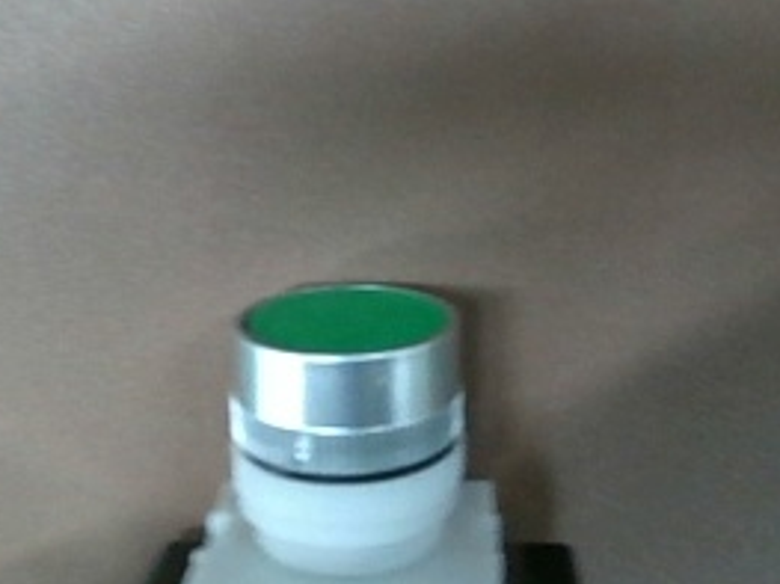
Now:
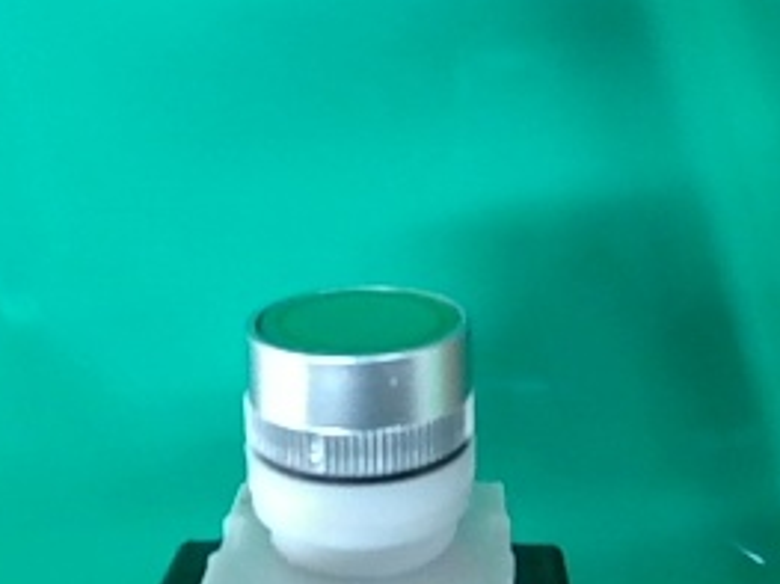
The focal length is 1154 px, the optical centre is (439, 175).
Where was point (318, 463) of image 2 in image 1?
moved
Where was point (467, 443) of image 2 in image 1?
moved
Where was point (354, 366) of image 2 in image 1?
moved
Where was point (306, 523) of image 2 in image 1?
moved
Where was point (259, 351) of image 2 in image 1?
moved
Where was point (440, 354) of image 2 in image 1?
moved
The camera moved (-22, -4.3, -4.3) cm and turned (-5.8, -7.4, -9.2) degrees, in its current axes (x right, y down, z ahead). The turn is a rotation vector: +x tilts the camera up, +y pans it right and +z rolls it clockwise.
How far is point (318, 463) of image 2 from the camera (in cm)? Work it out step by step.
Match in image 1: it moved, so can't triangulate
Estimated depth ≈ 13.0 cm
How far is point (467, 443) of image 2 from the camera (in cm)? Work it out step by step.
Match in image 1: it moved, so can't triangulate
Estimated depth ≈ 14.2 cm
